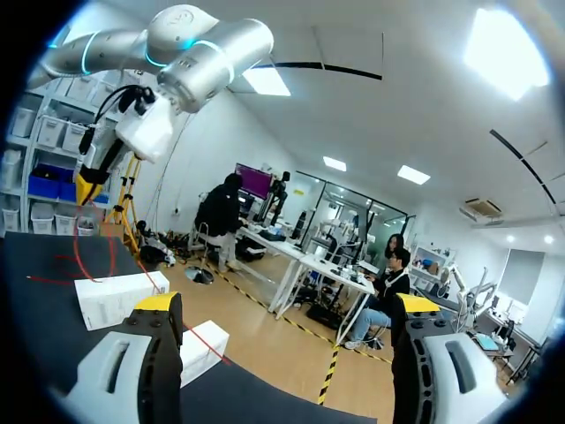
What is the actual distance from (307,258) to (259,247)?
64.48 inches

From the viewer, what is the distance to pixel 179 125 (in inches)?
82.64

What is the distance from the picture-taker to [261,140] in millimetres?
4052

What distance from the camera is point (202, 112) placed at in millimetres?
2349

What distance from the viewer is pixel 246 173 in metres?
2.524

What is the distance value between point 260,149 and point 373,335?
13.886 ft

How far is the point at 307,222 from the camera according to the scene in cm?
567.7

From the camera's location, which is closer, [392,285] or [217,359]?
[217,359]

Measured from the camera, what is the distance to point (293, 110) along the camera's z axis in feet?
9.080

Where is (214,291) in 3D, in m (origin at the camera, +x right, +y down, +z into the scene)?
(-0.805, 0.833, 1.850)

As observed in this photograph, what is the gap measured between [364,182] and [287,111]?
3210 mm

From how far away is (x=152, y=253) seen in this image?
4.905 ft

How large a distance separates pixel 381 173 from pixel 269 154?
2.789m

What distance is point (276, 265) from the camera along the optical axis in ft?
11.676

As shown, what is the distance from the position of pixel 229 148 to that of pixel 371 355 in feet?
12.786

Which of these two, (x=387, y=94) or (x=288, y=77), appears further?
(x=288, y=77)

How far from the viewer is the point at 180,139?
7.272 feet

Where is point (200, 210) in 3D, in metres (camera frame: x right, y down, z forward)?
(-0.898, -0.058, 1.794)

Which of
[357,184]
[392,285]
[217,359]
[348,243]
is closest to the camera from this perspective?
[217,359]

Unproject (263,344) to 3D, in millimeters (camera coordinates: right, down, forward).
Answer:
(-206, 1110, 1336)

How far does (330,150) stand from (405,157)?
175.6 cm

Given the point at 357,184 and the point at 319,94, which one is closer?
the point at 319,94

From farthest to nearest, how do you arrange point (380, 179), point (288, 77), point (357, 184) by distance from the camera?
point (357, 184), point (380, 179), point (288, 77)
